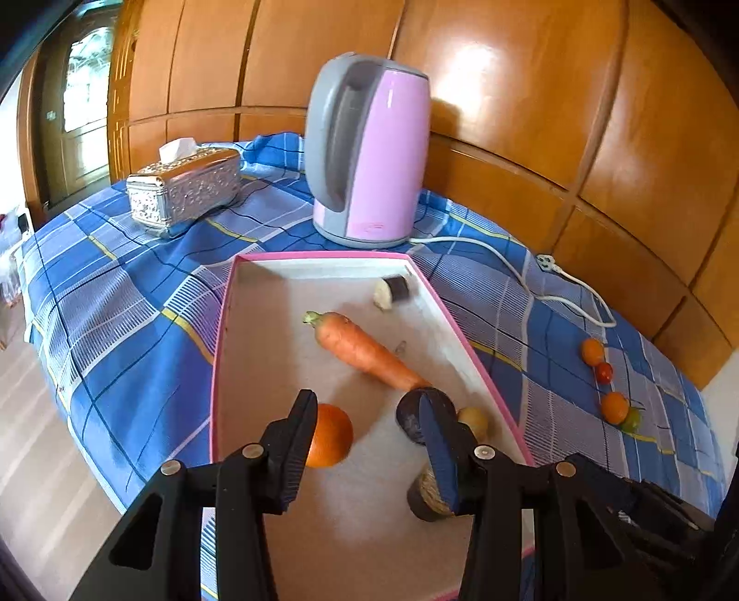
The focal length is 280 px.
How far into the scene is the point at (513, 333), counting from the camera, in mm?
Somewhere near 299 millimetres.
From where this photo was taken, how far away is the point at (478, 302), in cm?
Depth: 32.2 centimetres.
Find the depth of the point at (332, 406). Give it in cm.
It's 15.7 centimetres away.
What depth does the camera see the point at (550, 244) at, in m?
0.443 metres, roughly.
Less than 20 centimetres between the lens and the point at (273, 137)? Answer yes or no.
No.
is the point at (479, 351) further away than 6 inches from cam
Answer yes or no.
Yes.
